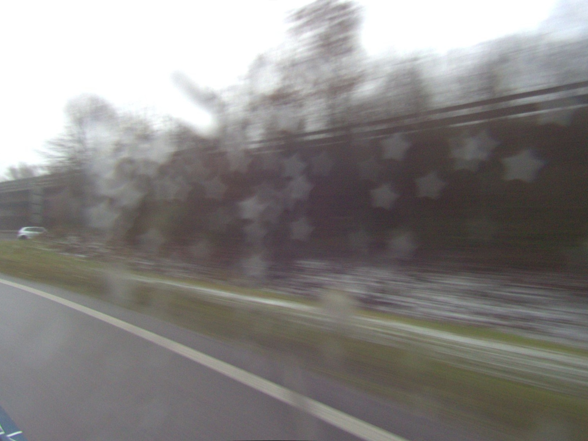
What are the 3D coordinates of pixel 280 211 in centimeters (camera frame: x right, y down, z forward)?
(-51, -30, 1330)

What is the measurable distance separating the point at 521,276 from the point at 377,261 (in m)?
3.24

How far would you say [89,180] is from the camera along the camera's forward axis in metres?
22.1

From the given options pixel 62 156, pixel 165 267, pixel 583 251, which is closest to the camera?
pixel 583 251

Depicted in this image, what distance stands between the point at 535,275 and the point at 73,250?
791 inches

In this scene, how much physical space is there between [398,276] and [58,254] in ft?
59.3

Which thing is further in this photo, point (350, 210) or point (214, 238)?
point (214, 238)

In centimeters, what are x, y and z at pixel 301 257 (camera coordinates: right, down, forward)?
(21, 113, 1152)

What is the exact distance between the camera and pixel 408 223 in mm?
11059

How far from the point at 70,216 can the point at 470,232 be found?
22999 mm

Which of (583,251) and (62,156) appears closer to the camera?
(583,251)

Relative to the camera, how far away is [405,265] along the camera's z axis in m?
9.48

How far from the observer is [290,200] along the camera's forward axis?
43.9 ft

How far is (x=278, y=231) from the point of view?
1347cm

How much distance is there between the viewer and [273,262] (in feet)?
38.5

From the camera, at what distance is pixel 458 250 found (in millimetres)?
9115

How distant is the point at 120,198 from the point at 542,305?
58.6 feet

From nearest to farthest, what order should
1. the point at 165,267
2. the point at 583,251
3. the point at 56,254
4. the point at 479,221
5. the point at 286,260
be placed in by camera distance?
1. the point at 583,251
2. the point at 479,221
3. the point at 286,260
4. the point at 165,267
5. the point at 56,254

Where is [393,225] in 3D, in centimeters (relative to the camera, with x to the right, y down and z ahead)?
(290, 13, 1090)

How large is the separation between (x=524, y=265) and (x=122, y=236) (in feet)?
56.9

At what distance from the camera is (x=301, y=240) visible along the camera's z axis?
41.0 feet

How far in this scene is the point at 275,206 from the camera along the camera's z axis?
14.4 m

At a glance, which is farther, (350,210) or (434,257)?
(350,210)
